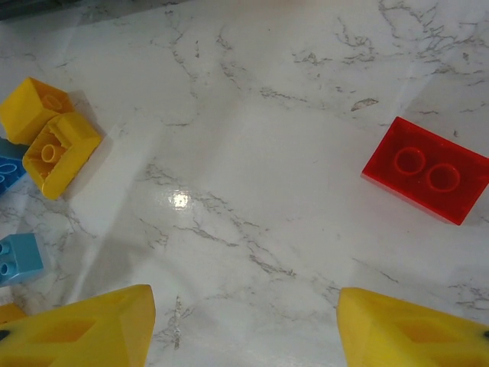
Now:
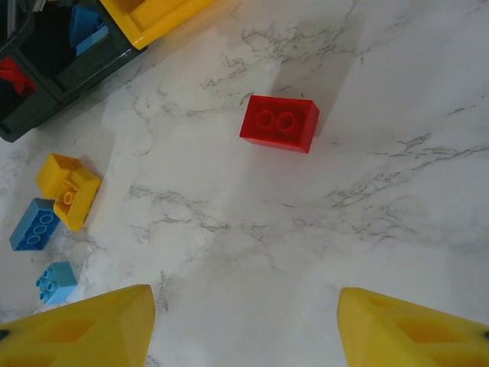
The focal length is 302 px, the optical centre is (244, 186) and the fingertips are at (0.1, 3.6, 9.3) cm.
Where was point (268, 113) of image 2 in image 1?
[416, 155]
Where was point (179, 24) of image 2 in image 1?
out of view
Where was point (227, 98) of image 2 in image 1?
[332, 92]
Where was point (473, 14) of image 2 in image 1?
out of view
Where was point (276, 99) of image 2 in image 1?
[436, 137]
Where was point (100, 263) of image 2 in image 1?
[83, 252]
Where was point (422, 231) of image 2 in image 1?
out of view
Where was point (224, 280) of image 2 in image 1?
[270, 340]
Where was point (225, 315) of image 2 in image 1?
out of view
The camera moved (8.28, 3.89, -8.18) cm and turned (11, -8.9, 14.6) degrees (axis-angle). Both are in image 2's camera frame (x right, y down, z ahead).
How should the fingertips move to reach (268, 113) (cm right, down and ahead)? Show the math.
Match in image 1: (416, 155)
Lens distortion: small
With the camera's turn undone = (416, 155) rotated by (-11, 8.9, -14.6) degrees = (473, 160)
Parallax in x = 473 - 268 = 205 px
Pixels from centre = 473 - 244 = 229 px
Depth = (focal length · move right - pixels from centre · move ahead) / parallax = (302 · 8.28 - 229 · (-8.18)) / 205 = (2500.56 - (-1873.22)) / 205 = 4373.78 / 205 = 21.3 cm
Right of the camera = (x - centre x) · depth / focal length = (268 - 244) · 21.3 / 302 = 1.7 cm
Down from the camera = (y - centre y) · depth / focal length = (113 - 186) · 21.3 / 302 = -5.1 cm
Offset = (right, down, depth) - fingertips = (1.7, -5.1, 21.3) - (0.1, 3.6, 9.3) = (1.6, -8.7, 12.0) cm
Between the fingers? no
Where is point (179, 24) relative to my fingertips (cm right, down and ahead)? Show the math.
Match in image 1: out of view, so can't triangulate
Estimated depth ≈ 27.5 cm
Right of the camera = (x - centre x) · depth / focal length = (179 - 244) · 27.5 / 302 = -5.9 cm
Down from the camera = (y - centre y) · depth / focal length = (24 - 186) · 27.5 / 302 = -14.8 cm
Offset = (right, down, depth) - fingertips = (-5.9, -14.8, 27.5) - (0.1, 3.6, 9.3) = (-6.0, -18.4, 18.2) cm
Between the fingers? no
